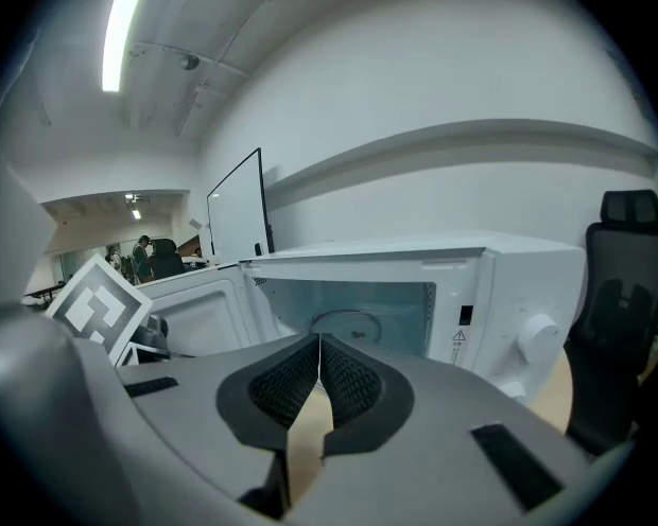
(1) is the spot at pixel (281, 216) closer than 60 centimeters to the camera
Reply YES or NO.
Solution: NO
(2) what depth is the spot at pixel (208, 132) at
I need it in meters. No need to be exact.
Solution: approximately 1.74 meters
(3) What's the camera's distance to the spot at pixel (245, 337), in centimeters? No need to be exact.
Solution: approximately 26 centimeters
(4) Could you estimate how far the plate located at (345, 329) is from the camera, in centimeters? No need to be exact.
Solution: approximately 38 centimeters
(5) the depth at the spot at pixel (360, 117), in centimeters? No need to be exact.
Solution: approximately 66 centimeters
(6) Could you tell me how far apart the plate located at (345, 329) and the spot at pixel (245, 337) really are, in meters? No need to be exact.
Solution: approximately 0.23 meters
